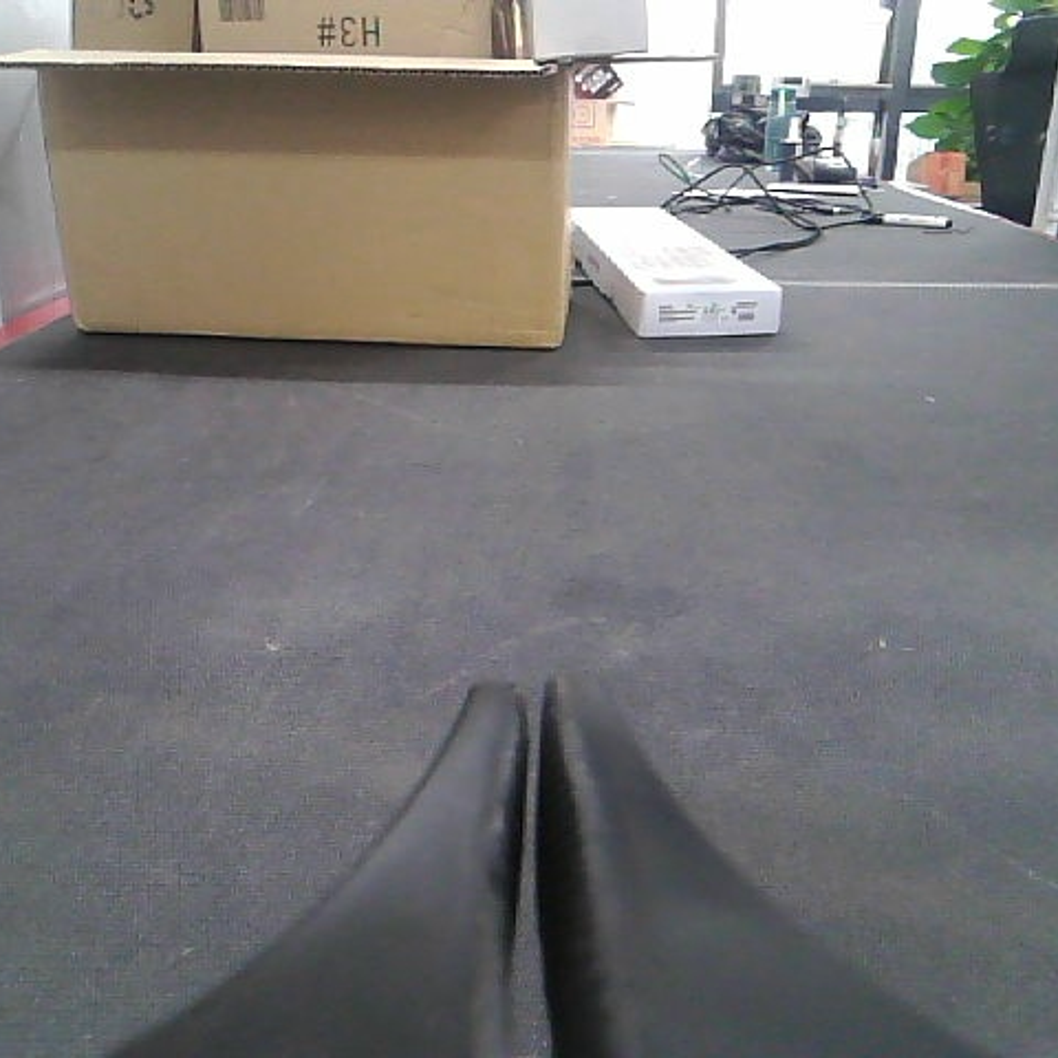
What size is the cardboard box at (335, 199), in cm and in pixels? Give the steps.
Actual size ≈ 45.0 cm
Opposite edges: (55, 193), (566, 204)
Apparent size = √((566 - 55)² + (204 - 193)²) = 511 px
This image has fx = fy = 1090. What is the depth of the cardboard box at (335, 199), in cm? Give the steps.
Depth = focal length · actual size / apparent size = 1090 · 45.0 / 511 = 96.0 cm
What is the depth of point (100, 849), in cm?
37.1
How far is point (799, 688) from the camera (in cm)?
47.0
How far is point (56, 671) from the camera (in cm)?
47.8
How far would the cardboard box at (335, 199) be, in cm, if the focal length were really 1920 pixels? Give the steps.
Depth = focal length · actual size / apparent size = 1920 · 45.0 / 511 = 169.1 cm
